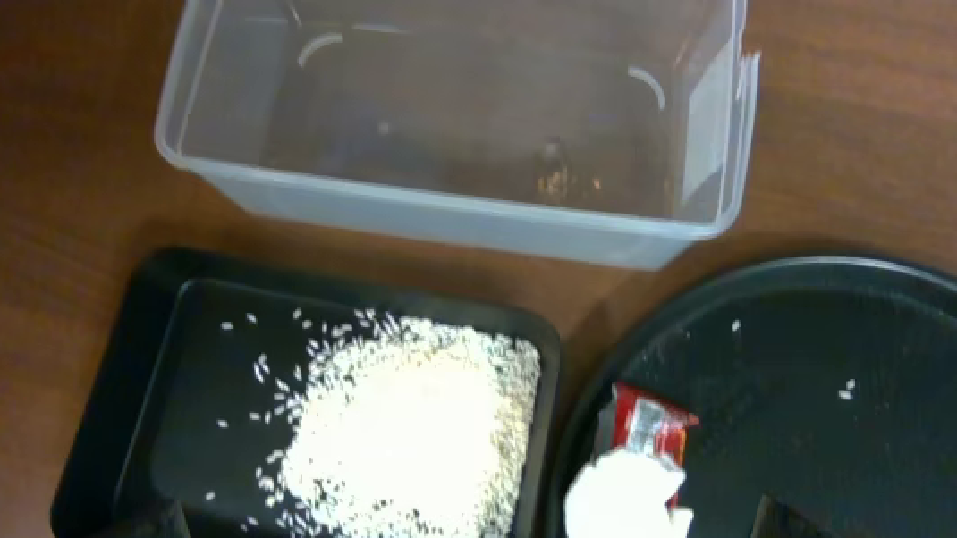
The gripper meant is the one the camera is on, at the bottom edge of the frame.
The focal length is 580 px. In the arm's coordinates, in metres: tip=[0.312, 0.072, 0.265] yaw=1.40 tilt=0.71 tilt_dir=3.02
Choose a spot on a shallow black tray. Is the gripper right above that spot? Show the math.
Shallow black tray: pixel (154, 453)
Spot straight below the gripper: (491, 487)
Error right in the picture ~ -0.217 m
Error up in the picture ~ 0.018 m
Picture right, in the arm's axes = (cos(yaw), sin(yaw)) = (cos(1.40), sin(1.40)) = (0.170, 0.985)
Picture up, in the arm's axes = (-sin(yaw), cos(yaw)) = (-0.985, 0.170)
Move = error right * picture right + error up * picture up = -0.217 * (0.170, 0.985) + 0.018 * (-0.985, 0.170) = (-0.055, -0.211) m
Goal = tip + move = (0.312, 0.072) + (-0.055, -0.211) = (0.257, -0.139) m
Length of the move = sqrt((-0.055)**2 + (-0.211)**2) = 0.218 m
Lined up (within 0.02 m)? 0.218 >= 0.02, so no
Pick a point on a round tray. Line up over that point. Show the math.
Round tray: pixel (906, 463)
Spot straight below the gripper: (491, 487)
Error right in the picture ~ 0.256 m
Error up in the picture ~ 0.016 m
Picture right, in the arm's axes = (cos(yaw), sin(yaw)) = (cos(1.40), sin(1.40)) = (0.170, 0.985)
Picture up, in the arm's axes = (-sin(yaw), cos(yaw)) = (-0.985, 0.170)
Move = error right * picture right + error up * picture up = 0.256 * (0.170, 0.985) + 0.016 * (-0.985, 0.170) = (0.028, 0.255) m
Goal = tip + move = (0.312, 0.072) + (0.028, 0.255) = (0.340, 0.327) m
Length of the move = sqrt(0.028**2 + 0.255**2) = 0.257 m
Already lined up (within 0.02 m)? 0.257 >= 0.02, so no
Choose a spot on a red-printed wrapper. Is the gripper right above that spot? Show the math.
Red-printed wrapper: pixel (646, 422)
Spot straight below the gripper: (491, 487)
Error right in the picture ~ 0.088 m
Error up in the picture ~ 0.037 m
Picture right, in the arm's axes = (cos(yaw), sin(yaw)) = (cos(1.40), sin(1.40)) = (0.170, 0.985)
Picture up, in the arm's axes = (-sin(yaw), cos(yaw)) = (-0.985, 0.170)
Move = error right * picture right + error up * picture up = 0.088 * (0.170, 0.985) + 0.037 * (-0.985, 0.170) = (-0.021, 0.093) m
Goal = tip + move = (0.312, 0.072) + (-0.021, 0.093) = (0.291, 0.165) m
Length of the move = sqrt((-0.021)**2 + 0.093**2) = 0.095 m
Lined up (within 0.02 m)? 0.095 >= 0.02, so no
